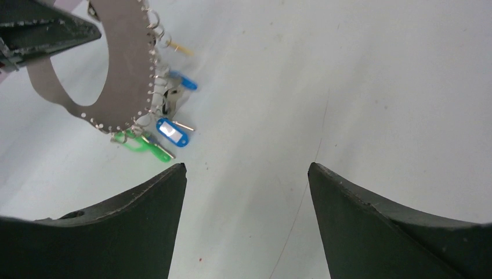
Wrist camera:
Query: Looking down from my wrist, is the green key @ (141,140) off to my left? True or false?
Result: true
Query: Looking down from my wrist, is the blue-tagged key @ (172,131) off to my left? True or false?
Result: true
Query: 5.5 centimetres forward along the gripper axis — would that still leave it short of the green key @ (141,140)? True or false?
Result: true
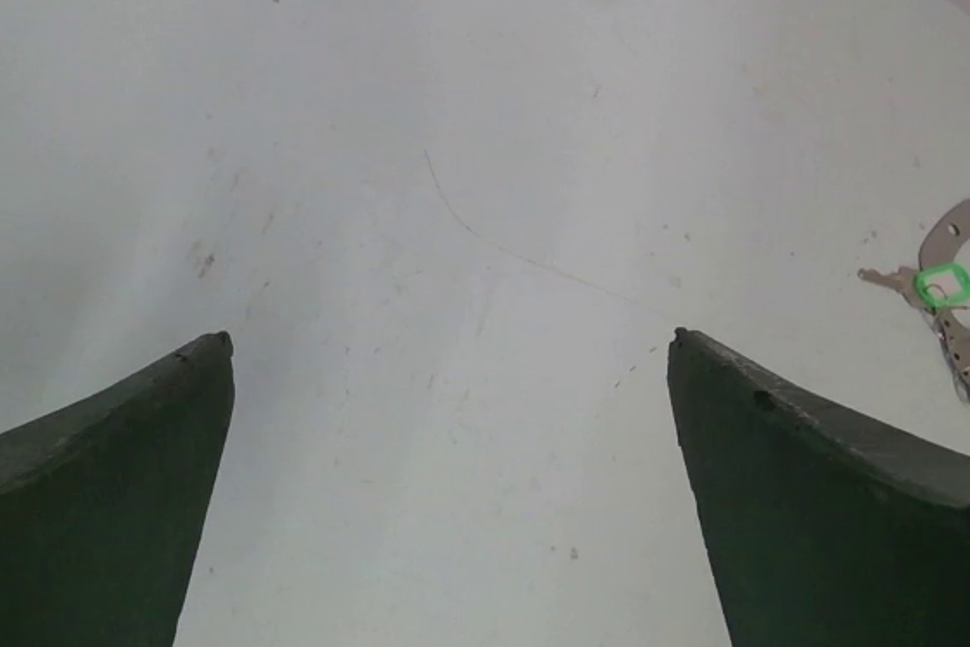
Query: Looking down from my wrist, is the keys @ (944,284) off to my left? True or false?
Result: false
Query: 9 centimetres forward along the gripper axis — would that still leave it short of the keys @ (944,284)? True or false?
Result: true
